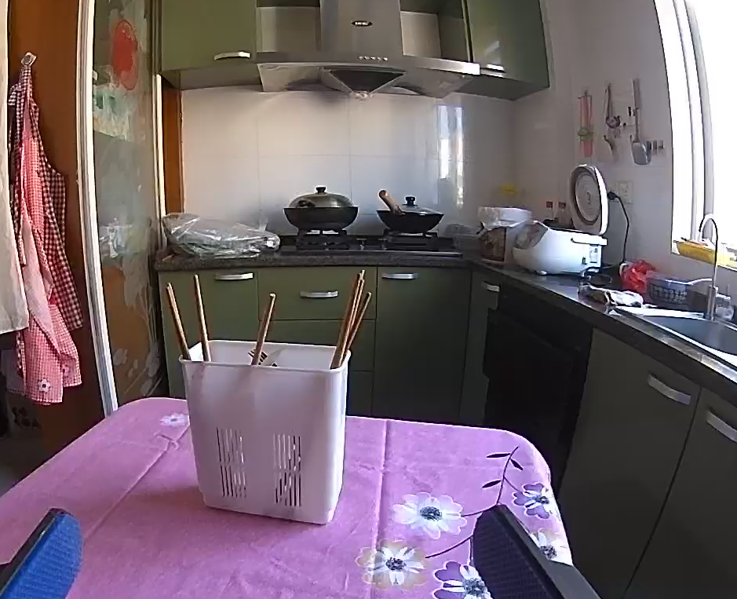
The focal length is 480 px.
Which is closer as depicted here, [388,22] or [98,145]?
[98,145]

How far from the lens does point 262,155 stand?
229.7 cm

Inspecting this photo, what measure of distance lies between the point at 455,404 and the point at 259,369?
1.861 meters

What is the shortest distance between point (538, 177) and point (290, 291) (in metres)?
1.369

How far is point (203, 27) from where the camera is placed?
1788 mm

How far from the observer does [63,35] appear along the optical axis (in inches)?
43.26

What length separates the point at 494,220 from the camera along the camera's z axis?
6.114 feet

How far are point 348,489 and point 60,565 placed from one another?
0.428 metres

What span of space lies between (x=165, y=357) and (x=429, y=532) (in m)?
1.820

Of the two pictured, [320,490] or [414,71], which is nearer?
[320,490]

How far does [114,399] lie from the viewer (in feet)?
4.279

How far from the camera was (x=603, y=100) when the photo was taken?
176.7 centimetres

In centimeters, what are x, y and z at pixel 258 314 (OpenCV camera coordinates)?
(-43.8, 5.7, 190.7)

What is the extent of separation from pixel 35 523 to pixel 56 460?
136 millimetres

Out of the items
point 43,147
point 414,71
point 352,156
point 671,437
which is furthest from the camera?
point 352,156

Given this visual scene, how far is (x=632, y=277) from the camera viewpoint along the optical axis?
58.25 inches

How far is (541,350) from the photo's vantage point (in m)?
1.362

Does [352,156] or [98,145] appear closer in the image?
[98,145]

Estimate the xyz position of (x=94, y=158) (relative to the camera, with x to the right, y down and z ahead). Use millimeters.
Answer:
(-810, -473, 1281)

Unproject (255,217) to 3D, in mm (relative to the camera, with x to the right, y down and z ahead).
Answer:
(-545, -418, 2339)

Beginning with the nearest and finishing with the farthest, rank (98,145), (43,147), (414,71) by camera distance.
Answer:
(43,147) < (98,145) < (414,71)

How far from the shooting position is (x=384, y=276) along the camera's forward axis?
194.7 centimetres

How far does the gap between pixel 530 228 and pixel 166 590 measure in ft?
5.364
